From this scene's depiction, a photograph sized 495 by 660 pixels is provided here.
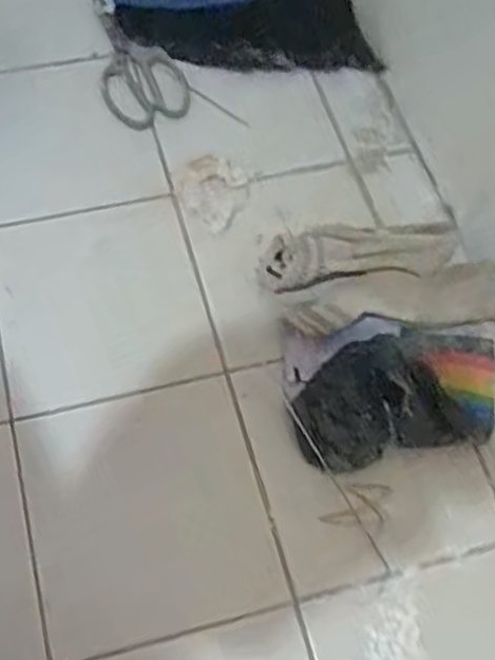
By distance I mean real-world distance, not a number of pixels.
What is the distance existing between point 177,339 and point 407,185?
12.14 inches

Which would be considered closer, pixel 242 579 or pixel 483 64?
pixel 242 579

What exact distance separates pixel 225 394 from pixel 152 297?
0.12m

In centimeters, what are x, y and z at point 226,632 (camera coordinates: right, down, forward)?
(-1.9, 24.1, 58.8)

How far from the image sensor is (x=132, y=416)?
25.34 inches

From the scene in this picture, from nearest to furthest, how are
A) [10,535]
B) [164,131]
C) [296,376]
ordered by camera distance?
[10,535]
[296,376]
[164,131]

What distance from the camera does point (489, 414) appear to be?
684mm

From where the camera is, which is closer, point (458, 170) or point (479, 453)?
point (479, 453)

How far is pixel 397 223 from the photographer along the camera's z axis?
0.74 metres

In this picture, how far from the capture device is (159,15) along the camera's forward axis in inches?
30.48

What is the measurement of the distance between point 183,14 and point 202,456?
49.6 cm

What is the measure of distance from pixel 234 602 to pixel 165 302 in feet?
0.88

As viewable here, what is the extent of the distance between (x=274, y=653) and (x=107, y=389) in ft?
0.84

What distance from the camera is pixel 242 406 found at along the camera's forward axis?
2.171 ft

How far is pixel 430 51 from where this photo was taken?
81.1 cm

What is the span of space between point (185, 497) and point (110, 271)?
8.74 inches

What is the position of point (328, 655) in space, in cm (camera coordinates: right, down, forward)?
(6.2, 25.7, 59.5)

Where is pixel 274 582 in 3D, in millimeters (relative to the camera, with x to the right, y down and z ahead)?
(20, 207, 606)

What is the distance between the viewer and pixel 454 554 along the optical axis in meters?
0.64

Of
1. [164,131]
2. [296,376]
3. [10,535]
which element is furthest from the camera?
[164,131]

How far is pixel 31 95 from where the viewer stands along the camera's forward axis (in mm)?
741

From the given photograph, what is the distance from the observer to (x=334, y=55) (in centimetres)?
81.2

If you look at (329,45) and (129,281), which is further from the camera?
(329,45)
